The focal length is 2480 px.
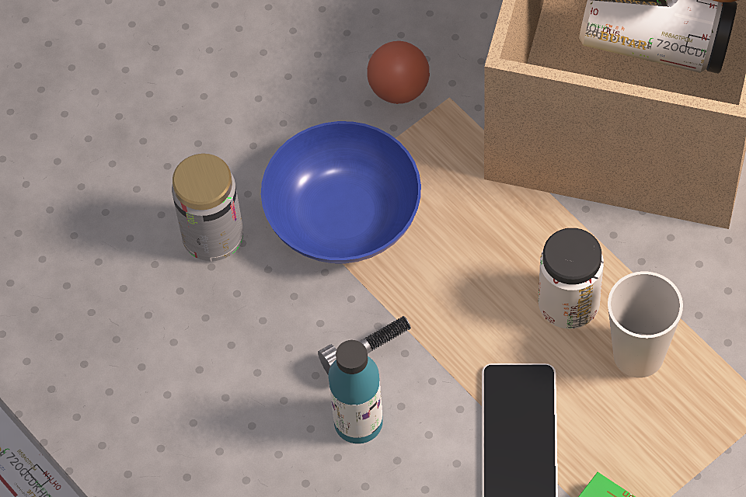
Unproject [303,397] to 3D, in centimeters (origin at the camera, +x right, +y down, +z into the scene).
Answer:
(-7.0, 15.0, 249.4)

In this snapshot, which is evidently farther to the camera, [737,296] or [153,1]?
[153,1]

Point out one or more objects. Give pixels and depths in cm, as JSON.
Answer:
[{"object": "jar", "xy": [662, 32], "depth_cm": 254.3}]

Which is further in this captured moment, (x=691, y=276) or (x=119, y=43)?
(x=119, y=43)

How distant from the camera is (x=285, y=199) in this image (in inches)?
101.85

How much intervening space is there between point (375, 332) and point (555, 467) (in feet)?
0.745

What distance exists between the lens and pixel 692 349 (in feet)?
8.214

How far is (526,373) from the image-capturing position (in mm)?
2489

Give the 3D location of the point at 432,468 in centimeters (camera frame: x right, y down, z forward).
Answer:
(5.9, 21.8, 245.3)

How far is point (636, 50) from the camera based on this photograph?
2.563 metres

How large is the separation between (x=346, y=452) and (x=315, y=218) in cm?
26.6

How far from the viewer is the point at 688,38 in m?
2.541

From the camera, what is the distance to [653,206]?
2567 mm

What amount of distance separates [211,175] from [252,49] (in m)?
0.261

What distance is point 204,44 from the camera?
2701 millimetres

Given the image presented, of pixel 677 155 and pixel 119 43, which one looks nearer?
pixel 677 155

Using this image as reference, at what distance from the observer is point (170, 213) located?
2602 millimetres

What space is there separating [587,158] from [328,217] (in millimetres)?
281
